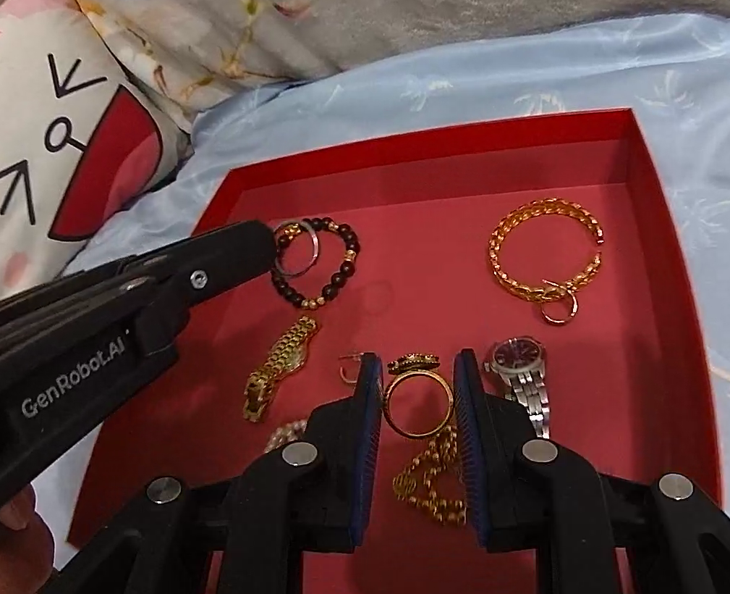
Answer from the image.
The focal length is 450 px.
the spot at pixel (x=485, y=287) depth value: 20.8 cm.
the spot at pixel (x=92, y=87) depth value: 39.4 cm.
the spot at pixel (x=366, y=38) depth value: 33.6 cm.
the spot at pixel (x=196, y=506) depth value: 7.3 cm.
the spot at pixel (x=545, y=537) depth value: 6.2 cm.
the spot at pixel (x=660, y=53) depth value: 21.6 cm.
